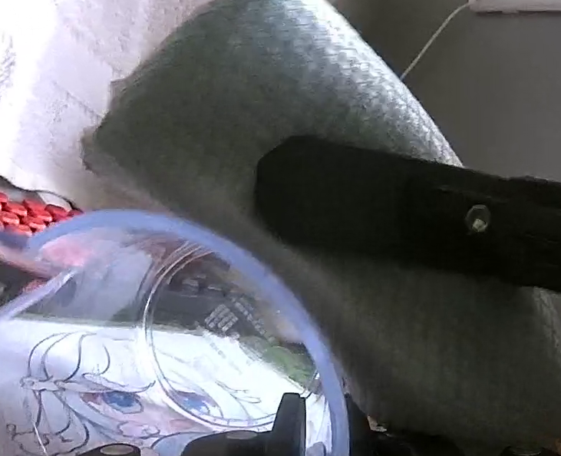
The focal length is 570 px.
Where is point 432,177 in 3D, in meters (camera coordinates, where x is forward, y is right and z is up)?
(0.093, 0.025, 0.009)

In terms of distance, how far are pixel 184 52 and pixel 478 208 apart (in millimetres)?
58

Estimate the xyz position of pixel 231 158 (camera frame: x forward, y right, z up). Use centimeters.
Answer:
(10.0, -0.9, 1.2)

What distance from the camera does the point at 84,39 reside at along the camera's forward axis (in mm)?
411

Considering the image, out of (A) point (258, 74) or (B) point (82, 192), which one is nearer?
(A) point (258, 74)

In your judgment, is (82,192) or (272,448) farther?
(82,192)

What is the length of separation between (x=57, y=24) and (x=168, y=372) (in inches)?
13.20

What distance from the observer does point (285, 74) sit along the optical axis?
0.10 meters

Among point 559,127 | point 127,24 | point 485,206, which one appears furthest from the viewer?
point 559,127

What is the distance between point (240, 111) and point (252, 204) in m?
0.02

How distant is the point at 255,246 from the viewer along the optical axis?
0.337 feet

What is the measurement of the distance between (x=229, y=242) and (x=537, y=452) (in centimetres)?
6.7

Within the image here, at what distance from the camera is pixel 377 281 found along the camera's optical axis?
0.10 metres

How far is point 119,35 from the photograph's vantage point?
43.4 cm

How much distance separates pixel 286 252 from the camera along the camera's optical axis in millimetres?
102

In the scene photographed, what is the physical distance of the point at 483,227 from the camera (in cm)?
9.1

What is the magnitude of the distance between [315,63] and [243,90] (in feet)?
0.04

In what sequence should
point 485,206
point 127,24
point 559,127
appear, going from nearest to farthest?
point 485,206 < point 127,24 < point 559,127

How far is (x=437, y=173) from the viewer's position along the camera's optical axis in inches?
3.66

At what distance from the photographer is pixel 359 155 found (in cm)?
9.5

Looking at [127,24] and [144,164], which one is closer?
[144,164]

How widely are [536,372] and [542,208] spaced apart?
0.03 metres

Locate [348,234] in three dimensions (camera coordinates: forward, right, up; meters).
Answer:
(0.097, 0.012, -0.001)
